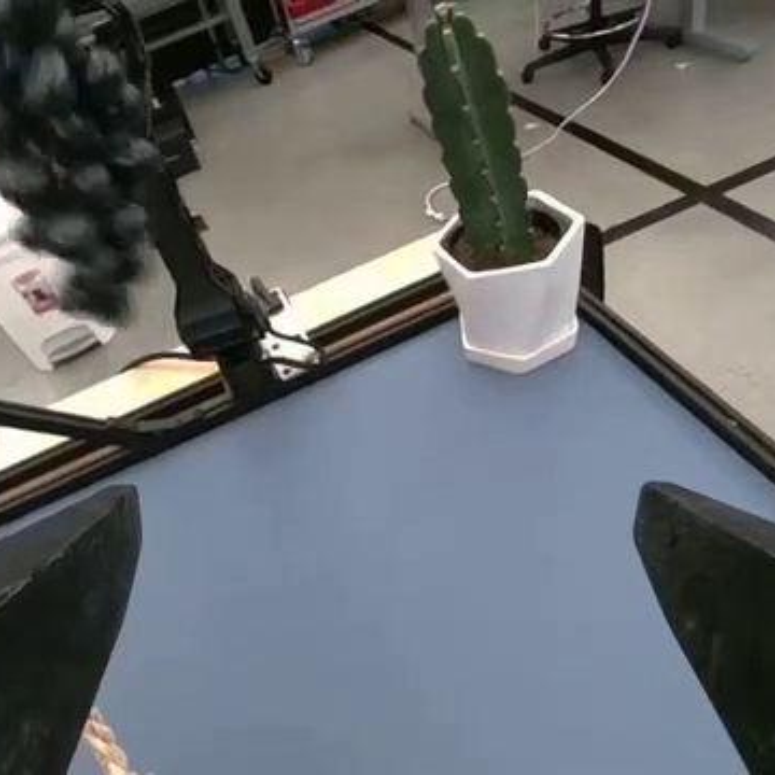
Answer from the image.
I need to move sideways to line up with the dark grapes at pixel (61, 130), and the move is 11.1 cm to the left.
The up/down offset of the dark grapes at pixel (61, 130) from the tool axis, in the gripper frame, is 5.6 cm up.
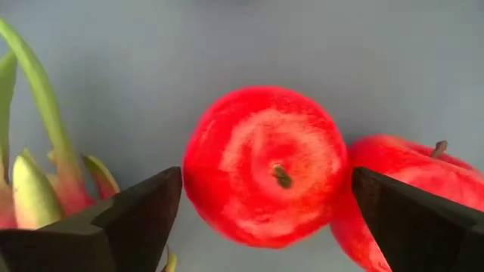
I need to move sideways to line up with the red apple at pixel (265, 166), and the move is 0.2 cm to the left.
The up/down offset of the red apple at pixel (265, 166) from the tool axis, in the gripper frame, is 1.5 cm up.
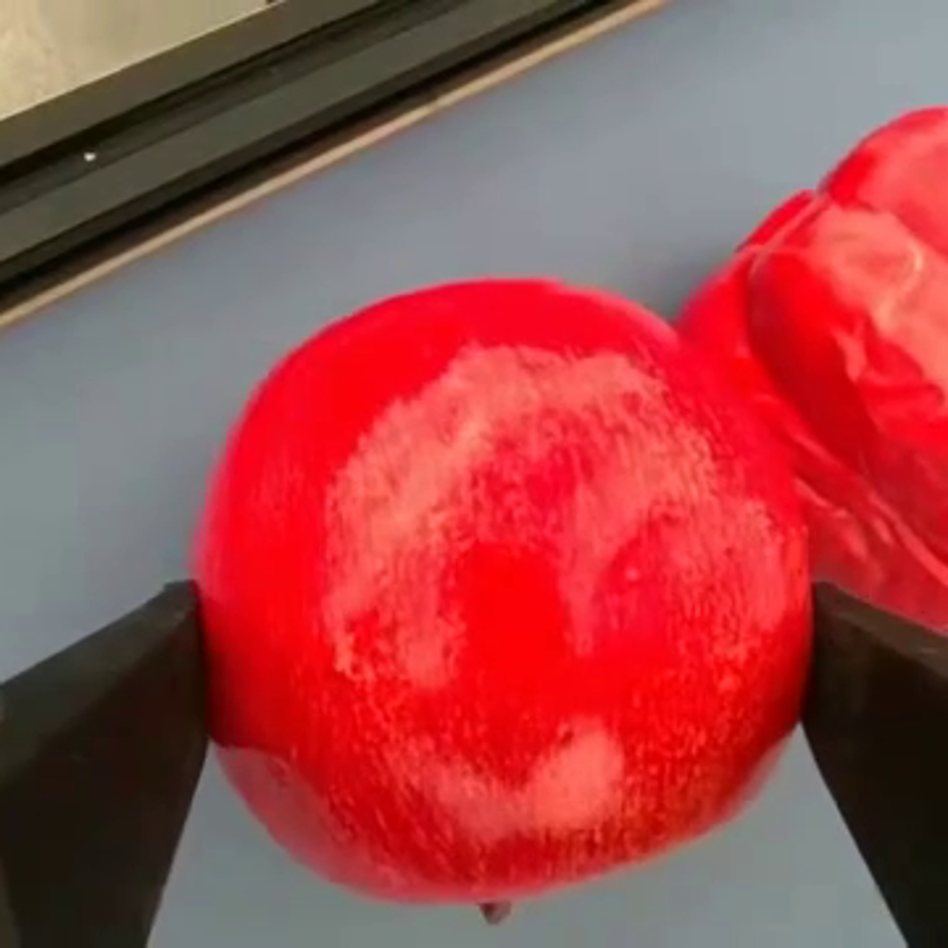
I need to move sideways to line up with the round red apple, and the move is 0.2 cm to the left.
The up/down offset of the round red apple from the tool axis, in the gripper frame, is 1.6 cm up.
